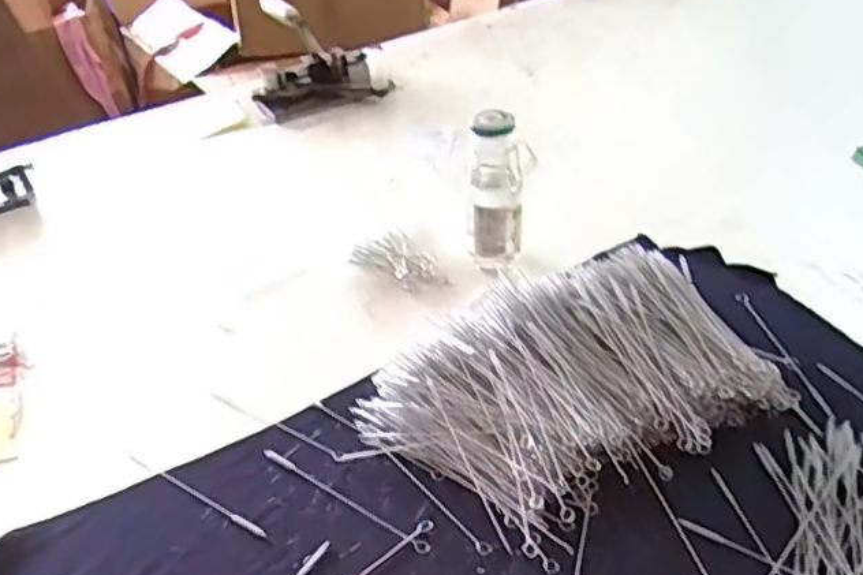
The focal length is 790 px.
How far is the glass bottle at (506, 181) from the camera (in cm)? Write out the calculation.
Edges: (500, 109), (500, 273)
Real span: about 17.2 cm
Apparent span = 273 - 109 = 164 px
Depth = focal length * real span / apparent span = 790 * 17.2 / 164 = 82.9 cm
